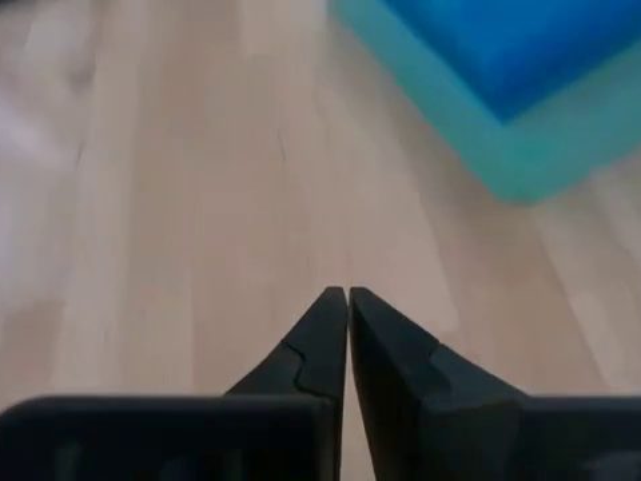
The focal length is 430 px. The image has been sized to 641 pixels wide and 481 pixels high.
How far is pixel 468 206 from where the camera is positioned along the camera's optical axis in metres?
0.230

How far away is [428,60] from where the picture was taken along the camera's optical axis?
279 mm

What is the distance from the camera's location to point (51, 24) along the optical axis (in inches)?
17.29

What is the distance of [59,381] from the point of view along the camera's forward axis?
252mm

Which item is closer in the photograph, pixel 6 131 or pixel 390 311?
pixel 390 311

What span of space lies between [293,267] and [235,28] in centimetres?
22.6

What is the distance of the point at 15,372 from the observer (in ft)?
0.866

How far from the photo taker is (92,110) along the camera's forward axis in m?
0.359

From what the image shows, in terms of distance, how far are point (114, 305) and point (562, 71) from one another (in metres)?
0.299

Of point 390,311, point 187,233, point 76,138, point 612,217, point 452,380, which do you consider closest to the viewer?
point 452,380

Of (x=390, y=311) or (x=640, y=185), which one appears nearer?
(x=390, y=311)

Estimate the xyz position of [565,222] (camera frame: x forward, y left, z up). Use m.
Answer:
(0.213, -0.120, 0.009)

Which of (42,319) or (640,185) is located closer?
(640,185)

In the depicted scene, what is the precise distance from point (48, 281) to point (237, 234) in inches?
5.58

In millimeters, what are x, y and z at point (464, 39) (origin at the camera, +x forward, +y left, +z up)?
(237, -78, 110)

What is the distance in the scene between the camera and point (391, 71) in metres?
0.284

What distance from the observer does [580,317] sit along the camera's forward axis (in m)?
0.192

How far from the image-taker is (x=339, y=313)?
3.45 inches

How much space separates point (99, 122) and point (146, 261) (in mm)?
151

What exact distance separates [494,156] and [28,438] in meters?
0.243

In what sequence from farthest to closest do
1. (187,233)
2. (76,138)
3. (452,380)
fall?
(76,138)
(187,233)
(452,380)

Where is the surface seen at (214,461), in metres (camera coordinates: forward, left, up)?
(0.035, 0.009, -0.018)

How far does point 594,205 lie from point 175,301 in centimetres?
23.1
